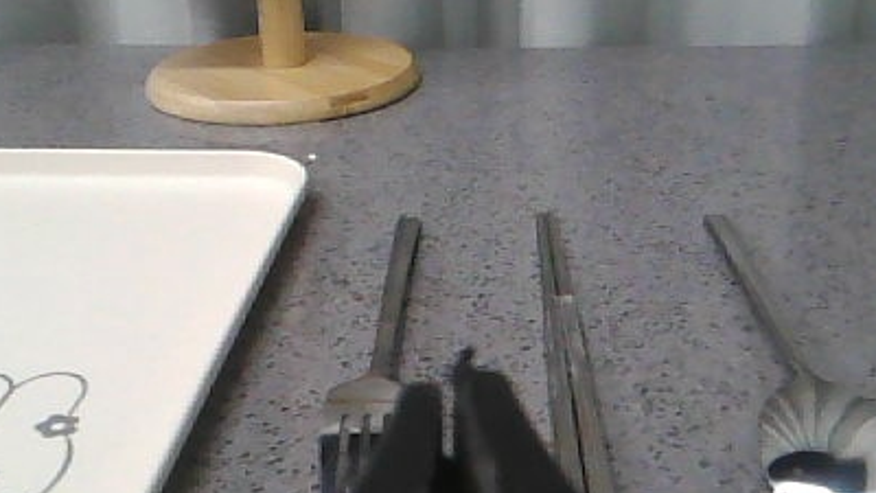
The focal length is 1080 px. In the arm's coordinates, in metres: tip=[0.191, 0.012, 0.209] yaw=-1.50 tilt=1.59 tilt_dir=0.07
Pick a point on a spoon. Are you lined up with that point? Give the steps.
Spoon: pixel (839, 467)
Going straight down, the gripper lands: below the picture
Offset right in the picture ≈ 0.092 m
Offset up in the picture ≈ 0.132 m
Picture right, in the arm's axes = (cos(yaw), sin(yaw)) = (cos(-1.50), sin(-1.50)) = (0.071, -0.997)
Picture up, in the arm's axes = (-sin(yaw), cos(yaw)) = (0.997, 0.071)
Move = offset right × picture right + offset up × picture up = 0.092 × (0.071, -0.997) + 0.132 × (0.997, 0.071) = (0.138, -0.082) m
Target = tip + move = (0.191, 0.012) + (0.138, -0.082) = (0.329, -0.070) m
Distance to move = √(0.138² + (-0.082)²) = 0.161 m
Lined up (within 0.02 m)? 0.161 ≥ 0.02, so no
